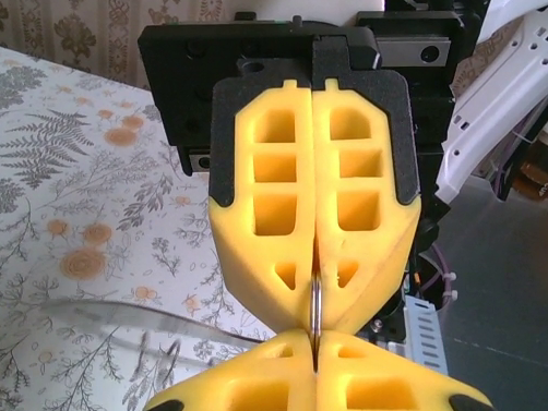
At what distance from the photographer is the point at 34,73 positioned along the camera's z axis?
64.9 cm

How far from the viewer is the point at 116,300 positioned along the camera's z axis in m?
0.413

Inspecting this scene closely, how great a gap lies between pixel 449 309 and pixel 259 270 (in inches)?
18.76

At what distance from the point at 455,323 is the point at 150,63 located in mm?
476

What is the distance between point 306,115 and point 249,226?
0.106 ft

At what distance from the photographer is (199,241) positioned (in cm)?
48.9

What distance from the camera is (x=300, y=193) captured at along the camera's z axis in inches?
3.92

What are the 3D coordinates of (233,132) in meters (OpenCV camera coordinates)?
(-0.010, -0.018, 0.108)

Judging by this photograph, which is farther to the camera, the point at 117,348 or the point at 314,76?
the point at 117,348

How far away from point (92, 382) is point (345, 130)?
33.5 centimetres

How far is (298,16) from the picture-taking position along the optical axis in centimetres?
13.3

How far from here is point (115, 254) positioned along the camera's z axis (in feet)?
1.474

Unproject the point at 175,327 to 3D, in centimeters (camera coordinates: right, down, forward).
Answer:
(-9.1, 11.4, 40.6)

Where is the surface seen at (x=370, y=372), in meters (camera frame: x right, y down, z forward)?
(0.016, 0.028, 0.071)

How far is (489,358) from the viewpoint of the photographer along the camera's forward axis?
464mm

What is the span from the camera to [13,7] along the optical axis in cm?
70.5

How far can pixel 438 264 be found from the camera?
54.9cm

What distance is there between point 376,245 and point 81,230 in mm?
430

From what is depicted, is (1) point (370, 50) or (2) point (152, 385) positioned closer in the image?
(1) point (370, 50)

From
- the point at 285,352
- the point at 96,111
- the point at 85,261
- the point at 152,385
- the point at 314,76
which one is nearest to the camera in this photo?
the point at 285,352

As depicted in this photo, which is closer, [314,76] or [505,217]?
[314,76]

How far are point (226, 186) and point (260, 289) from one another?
0.025 meters

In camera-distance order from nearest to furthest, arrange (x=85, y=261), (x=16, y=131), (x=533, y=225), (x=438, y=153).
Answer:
(x=438, y=153), (x=85, y=261), (x=16, y=131), (x=533, y=225)
